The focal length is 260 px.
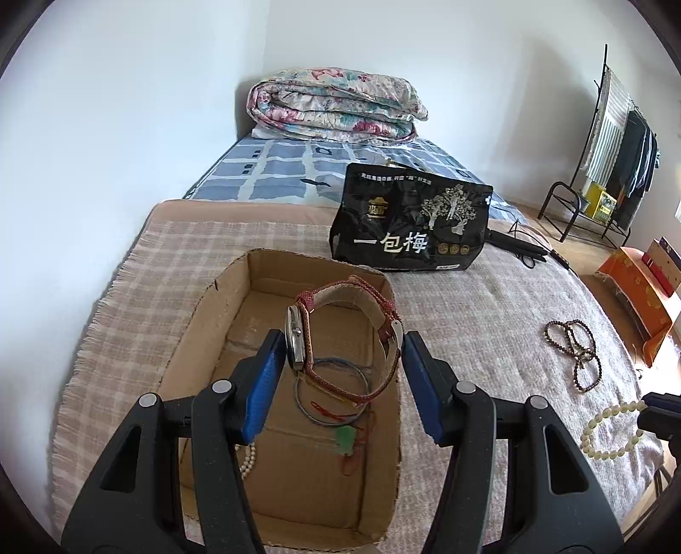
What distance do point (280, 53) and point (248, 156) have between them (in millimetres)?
830

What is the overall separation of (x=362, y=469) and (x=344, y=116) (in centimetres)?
108.1

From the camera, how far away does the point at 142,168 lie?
0.34m

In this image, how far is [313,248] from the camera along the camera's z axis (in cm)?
39.5

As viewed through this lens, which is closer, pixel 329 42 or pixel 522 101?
pixel 329 42

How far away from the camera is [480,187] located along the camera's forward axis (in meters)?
0.33

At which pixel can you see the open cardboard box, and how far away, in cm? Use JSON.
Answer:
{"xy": [204, 324], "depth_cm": 21.4}

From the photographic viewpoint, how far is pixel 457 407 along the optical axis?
6.8 centimetres

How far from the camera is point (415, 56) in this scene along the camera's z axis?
43.11 inches

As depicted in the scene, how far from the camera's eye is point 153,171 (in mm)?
380

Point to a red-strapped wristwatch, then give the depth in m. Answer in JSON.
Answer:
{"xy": [336, 337], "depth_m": 0.275}

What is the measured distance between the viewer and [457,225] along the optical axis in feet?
1.17

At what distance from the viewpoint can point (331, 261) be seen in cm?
27.7

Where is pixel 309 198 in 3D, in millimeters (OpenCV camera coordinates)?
(-68, -149, 541)

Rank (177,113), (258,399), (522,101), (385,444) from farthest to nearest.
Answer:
(522,101) > (177,113) > (385,444) > (258,399)

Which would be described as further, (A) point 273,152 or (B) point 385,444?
(A) point 273,152

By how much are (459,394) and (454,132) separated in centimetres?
177.7

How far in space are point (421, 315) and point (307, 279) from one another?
149 mm

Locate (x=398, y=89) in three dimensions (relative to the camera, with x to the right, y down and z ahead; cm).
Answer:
(22.3, -70.1, 84.0)
